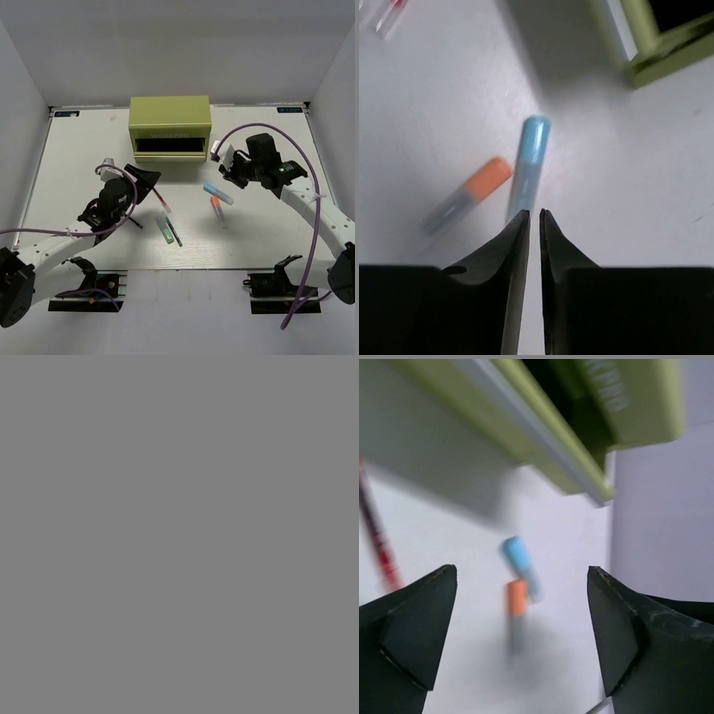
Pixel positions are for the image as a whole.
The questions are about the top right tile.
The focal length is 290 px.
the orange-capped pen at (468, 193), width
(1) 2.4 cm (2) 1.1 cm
(1)

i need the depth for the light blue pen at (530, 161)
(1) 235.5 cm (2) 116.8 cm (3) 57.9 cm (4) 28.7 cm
(4)

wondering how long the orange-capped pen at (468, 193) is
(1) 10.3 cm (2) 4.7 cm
(1)

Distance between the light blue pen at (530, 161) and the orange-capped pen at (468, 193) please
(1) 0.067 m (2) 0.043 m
(1)

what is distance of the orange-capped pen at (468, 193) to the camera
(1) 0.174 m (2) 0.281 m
(2)

